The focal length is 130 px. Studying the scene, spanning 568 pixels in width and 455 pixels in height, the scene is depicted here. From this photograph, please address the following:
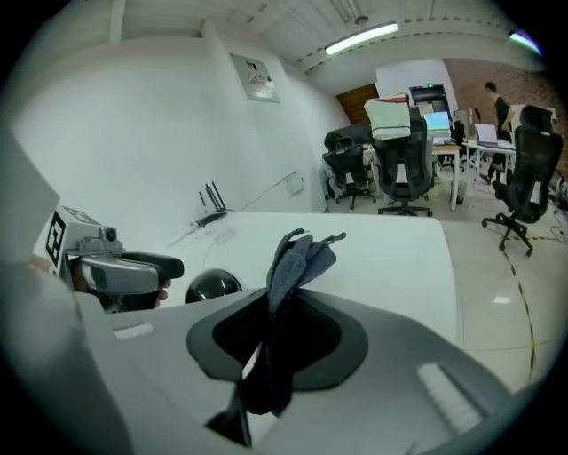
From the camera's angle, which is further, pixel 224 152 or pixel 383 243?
pixel 224 152

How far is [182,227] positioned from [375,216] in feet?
3.58

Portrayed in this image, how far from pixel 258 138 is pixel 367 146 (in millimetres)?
1852

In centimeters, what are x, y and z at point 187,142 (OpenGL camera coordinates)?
(-70.5, 60.8, -80.2)

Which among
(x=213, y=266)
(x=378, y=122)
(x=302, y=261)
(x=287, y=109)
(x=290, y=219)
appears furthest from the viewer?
(x=287, y=109)

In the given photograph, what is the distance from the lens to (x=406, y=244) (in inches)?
7.21

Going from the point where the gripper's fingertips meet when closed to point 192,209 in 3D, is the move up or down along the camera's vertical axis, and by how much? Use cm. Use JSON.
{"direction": "up", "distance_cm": 15.8}

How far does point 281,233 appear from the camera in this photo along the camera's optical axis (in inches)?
14.81

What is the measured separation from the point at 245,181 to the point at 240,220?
54.3 centimetres

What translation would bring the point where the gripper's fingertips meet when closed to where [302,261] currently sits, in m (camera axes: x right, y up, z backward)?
(0.022, 0.025, 0.010)

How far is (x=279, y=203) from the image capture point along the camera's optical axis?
48.71 inches

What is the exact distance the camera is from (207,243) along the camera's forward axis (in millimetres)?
501

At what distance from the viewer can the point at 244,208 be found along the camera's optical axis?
1.03 meters

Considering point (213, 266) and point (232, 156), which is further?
point (232, 156)

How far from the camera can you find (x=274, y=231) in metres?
0.40

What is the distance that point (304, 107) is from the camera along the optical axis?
176.2cm

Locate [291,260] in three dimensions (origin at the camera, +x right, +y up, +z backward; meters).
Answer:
(0.007, -0.027, -0.097)

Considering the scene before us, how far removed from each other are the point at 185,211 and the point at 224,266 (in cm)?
78.2

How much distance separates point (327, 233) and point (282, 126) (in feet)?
4.51

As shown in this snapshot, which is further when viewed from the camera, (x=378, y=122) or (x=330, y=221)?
(x=378, y=122)

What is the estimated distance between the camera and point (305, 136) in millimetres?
1511

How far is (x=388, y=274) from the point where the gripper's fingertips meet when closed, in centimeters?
17.1

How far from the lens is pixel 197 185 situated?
899 mm

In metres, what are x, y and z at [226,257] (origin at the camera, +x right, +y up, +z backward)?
(-0.154, -0.095, -0.359)

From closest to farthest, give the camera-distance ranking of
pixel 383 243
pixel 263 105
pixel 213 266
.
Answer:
pixel 383 243 → pixel 213 266 → pixel 263 105

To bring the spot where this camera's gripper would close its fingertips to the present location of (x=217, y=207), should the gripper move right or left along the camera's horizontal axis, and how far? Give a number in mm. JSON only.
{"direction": "left", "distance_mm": 382}

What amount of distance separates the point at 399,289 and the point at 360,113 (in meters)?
5.60
